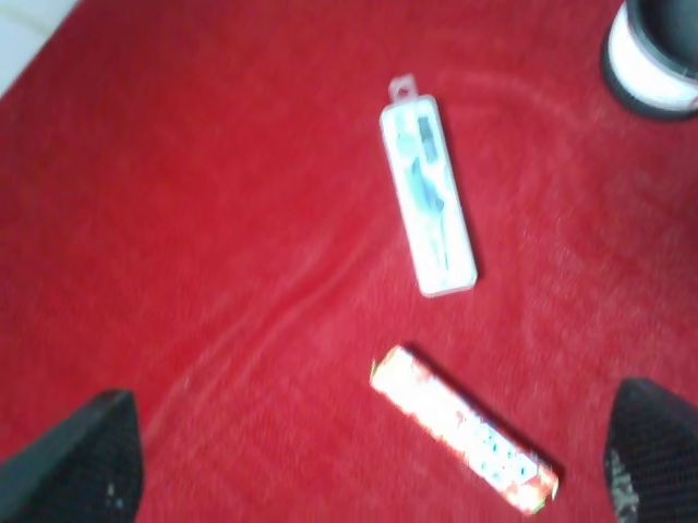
Query: Need to know if the spot at pixel column 68, row 143 is further from the camera than the candy stick at column 464, row 430. Return JSON.
Result: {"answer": true}
Query: Which one is farther, camera-wise: the spot at pixel column 676, row 109 or the spot at pixel column 240, row 393? Return JSON.
Result: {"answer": "spot at pixel column 240, row 393"}
Query: The spot at pixel column 191, row 46 is how far from the camera? [meters] Roughly is fine. Return JSON.
Result: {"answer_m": 0.47}
Query: What depth would a depth sensor at the camera report for the spot at pixel column 556, row 16? [meters] Roughly is fine. Return JSON.
Result: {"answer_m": 0.42}
